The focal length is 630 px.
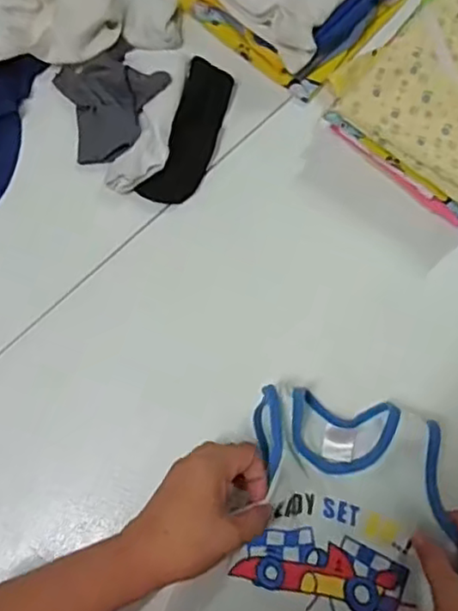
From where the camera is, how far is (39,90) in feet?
2.123

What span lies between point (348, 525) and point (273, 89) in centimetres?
42.8

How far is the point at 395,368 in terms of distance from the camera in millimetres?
618

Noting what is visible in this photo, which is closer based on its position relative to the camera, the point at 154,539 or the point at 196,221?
the point at 154,539

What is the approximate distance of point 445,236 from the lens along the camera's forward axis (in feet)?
1.965

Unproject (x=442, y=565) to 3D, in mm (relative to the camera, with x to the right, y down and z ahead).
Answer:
(155, 188, 460)

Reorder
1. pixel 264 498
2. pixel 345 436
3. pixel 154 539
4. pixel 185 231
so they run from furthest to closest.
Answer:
pixel 185 231, pixel 345 436, pixel 264 498, pixel 154 539

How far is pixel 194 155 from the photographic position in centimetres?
61.2

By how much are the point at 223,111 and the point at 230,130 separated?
0.83 inches

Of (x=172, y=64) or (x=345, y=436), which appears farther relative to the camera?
(x=172, y=64)

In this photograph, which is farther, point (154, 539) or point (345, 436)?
point (345, 436)

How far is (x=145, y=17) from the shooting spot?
0.637 metres

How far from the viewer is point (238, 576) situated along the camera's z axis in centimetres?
50.3

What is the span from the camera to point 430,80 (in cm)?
56.4

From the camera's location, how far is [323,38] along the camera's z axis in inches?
24.57

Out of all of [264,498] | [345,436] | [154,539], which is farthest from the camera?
[345,436]

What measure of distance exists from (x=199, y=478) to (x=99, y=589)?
0.099m

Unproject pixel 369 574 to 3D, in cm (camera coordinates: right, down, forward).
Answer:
(11.4, 21.6, 51.3)

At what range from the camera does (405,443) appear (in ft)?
1.721

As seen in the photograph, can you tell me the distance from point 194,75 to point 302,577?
474 millimetres

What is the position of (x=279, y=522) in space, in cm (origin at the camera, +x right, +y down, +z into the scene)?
(4.2, 17.6, 51.7)

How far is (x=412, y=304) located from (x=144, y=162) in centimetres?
29.1

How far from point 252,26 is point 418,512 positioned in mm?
482
